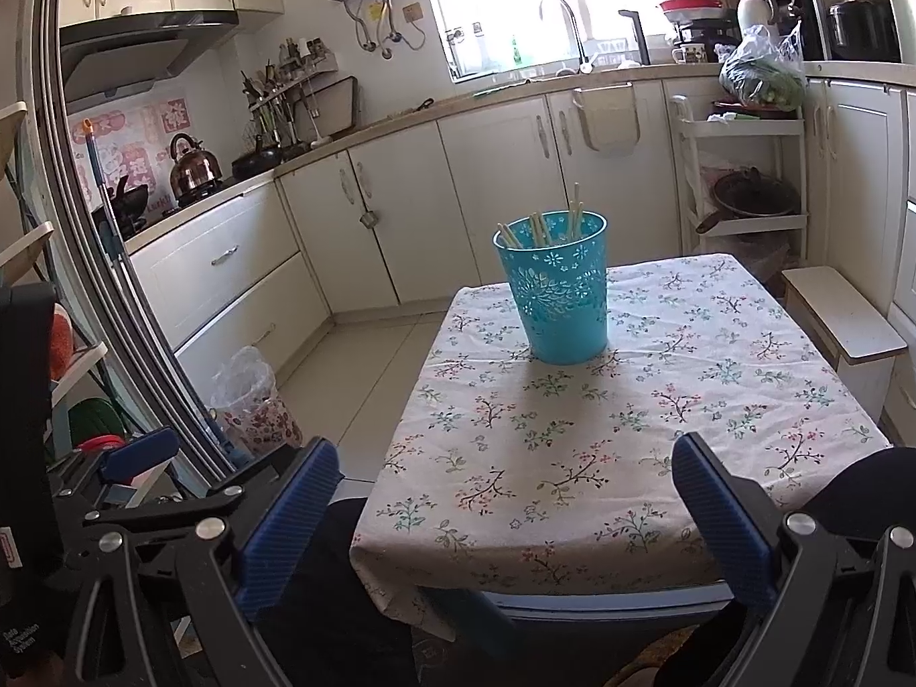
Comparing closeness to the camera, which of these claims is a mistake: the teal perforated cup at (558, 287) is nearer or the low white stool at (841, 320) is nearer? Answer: The low white stool is nearer
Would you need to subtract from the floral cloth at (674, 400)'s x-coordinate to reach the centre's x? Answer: Yes
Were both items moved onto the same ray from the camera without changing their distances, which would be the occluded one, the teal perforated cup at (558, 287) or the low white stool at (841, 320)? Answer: The low white stool
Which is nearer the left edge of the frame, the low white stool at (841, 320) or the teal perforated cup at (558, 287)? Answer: The teal perforated cup
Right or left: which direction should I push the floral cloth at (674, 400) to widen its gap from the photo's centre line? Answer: Right
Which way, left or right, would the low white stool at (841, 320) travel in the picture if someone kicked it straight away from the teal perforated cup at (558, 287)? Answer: Right
